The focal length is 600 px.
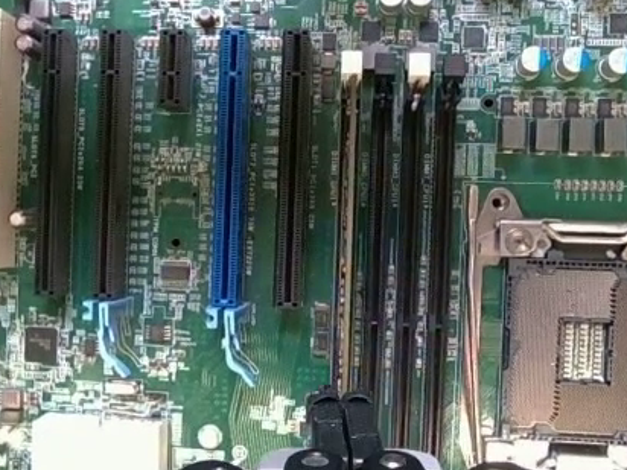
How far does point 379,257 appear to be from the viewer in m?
0.197

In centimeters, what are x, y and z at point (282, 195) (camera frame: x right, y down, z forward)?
(-1.0, -1.3, 19.7)

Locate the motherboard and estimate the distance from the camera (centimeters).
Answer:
(172,193), 20.4 centimeters

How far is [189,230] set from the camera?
20.4 cm

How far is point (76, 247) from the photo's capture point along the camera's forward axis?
20.5 centimetres

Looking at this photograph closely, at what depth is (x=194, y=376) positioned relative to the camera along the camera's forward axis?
0.666 feet

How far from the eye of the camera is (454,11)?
200mm

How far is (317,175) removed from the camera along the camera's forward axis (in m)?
0.201

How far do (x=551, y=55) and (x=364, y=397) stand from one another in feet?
0.417

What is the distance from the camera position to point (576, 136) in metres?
0.191

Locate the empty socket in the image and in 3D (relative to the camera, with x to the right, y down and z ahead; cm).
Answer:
(586, 338), at (8.8, 3.3, 19.5)

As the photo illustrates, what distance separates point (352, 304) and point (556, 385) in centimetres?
7.0

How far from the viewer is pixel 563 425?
0.634ft

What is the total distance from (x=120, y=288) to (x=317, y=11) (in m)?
0.115

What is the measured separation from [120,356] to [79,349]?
0.050ft

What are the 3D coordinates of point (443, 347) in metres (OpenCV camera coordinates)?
(0.042, 0.037, 0.196)

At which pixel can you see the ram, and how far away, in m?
[350,225], 0.197 m
